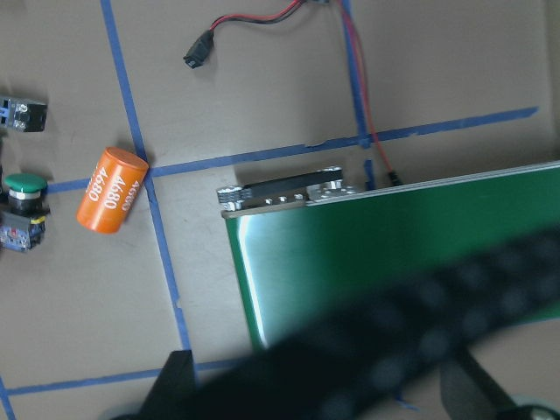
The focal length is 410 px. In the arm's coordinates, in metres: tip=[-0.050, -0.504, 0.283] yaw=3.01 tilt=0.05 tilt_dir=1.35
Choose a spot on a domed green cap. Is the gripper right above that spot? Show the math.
Domed green cap: at (22, 183)
Spot straight below the gripper: (298, 233)
Gap right in the picture ≈ -0.287 m
Gap up in the picture ≈ 0.048 m
Picture right, in the arm's axes = (cos(yaw), sin(yaw)) = (cos(3.01), sin(3.01)) = (-0.991, 0.131)
Picture up, in the arm's axes = (-sin(yaw), cos(yaw)) = (-0.131, -0.991)
Move = gap right × picture right + gap up × picture up = -0.287 × (-0.991, 0.131) + 0.048 × (-0.131, -0.991) = (0.278, -0.085) m
Target = tip + move = (-0.050, -0.504) + (0.278, -0.085) = (0.228, -0.589) m
Distance to move = √(0.278² + (-0.085)²) = 0.291 m
Lined up (within 0.02 m)? 0.291 ≥ 0.02, so no
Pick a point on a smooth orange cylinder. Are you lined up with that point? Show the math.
Smooth orange cylinder: at (115, 183)
Spot straight below the gripper: (298, 233)
Gap right in the picture ≈ -0.182 m
Gap up in the picture ≈ 0.048 m
Picture right, in the arm's axes = (cos(yaw), sin(yaw)) = (cos(3.01), sin(3.01)) = (-0.991, 0.131)
Picture up, in the arm's axes = (-sin(yaw), cos(yaw)) = (-0.131, -0.991)
Move = gap right × picture right + gap up × picture up = -0.182 × (-0.991, 0.131) + 0.048 × (-0.131, -0.991) = (0.174, -0.071) m
Target = tip + move = (-0.050, -0.504) + (0.174, -0.071) = (0.124, -0.575) m
Distance to move = √(0.174² + (-0.071)²) = 0.188 m
Lined up (within 0.02 m)? 0.188 ≥ 0.02, so no
